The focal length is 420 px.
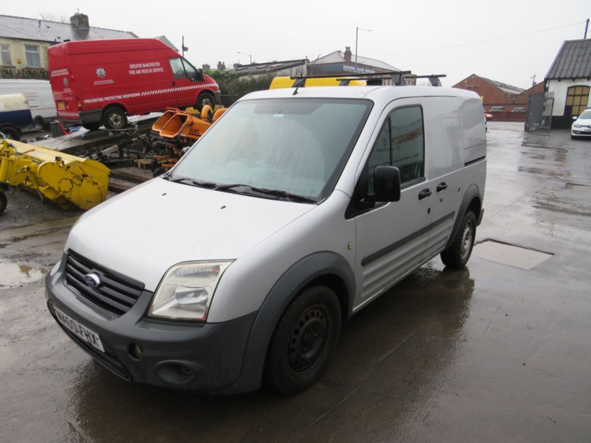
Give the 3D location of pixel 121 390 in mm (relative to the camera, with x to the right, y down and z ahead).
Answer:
(-1175, 1140, 2840)

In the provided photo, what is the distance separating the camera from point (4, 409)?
105 inches

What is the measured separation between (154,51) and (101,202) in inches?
292

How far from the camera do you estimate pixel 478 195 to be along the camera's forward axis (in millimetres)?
4961

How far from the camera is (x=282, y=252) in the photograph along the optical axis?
2387mm

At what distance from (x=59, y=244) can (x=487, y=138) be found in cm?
2327

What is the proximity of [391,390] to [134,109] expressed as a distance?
1251cm

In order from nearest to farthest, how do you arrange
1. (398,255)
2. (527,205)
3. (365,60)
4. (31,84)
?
(398,255), (527,205), (31,84), (365,60)

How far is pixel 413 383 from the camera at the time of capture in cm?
299

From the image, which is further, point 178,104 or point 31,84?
point 31,84

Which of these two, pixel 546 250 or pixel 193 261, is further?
pixel 546 250

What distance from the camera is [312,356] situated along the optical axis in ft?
9.16

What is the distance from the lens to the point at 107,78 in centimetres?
1233

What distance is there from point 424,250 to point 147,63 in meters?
11.9

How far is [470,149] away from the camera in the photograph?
15.0 feet

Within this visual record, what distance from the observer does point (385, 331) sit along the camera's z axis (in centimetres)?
368

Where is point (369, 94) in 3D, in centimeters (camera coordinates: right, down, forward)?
(57, -97, 323)

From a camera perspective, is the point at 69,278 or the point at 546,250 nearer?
the point at 69,278

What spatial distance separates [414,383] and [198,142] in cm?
262

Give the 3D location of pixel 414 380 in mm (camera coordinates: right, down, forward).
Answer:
(851, 1138, 3023)

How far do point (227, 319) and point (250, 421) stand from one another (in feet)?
2.65

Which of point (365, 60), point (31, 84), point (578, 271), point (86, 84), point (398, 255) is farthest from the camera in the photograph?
point (365, 60)

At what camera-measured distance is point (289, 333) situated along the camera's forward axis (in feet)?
8.17
